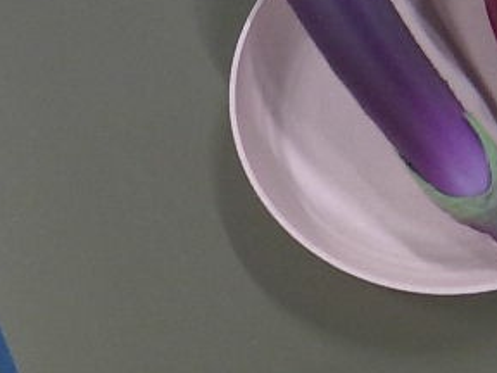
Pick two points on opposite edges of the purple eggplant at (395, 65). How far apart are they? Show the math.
Physical size ≈ 3.6 cm
Endpoints: (352, 92), (421, 49)
Size in the image = √((421 - 352)² + (92 - 49)²) = 81 px
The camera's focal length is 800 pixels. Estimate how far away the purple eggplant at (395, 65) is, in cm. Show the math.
Distance = focal length · physical size / size in the image = 800 · 3.6 / 81 = 35.6 cm
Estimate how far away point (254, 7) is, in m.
0.398
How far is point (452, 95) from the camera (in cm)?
36.4
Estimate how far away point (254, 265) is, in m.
0.402
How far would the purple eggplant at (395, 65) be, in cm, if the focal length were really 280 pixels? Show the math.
Distance = focal length · physical size / size in the image = 280 · 3.6 / 81 = 12.4 cm
